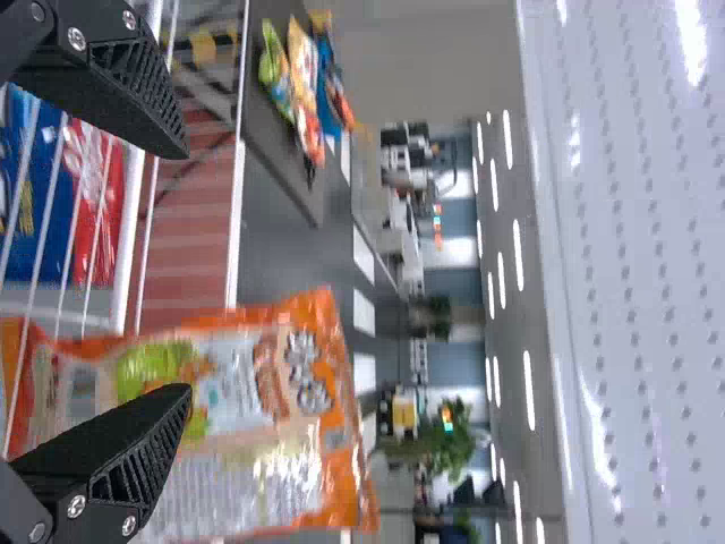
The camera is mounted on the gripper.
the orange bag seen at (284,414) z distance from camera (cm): 28.3
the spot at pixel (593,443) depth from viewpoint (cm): 29.1
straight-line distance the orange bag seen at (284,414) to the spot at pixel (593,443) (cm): 20.2
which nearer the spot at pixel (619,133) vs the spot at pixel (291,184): spot at pixel (619,133)
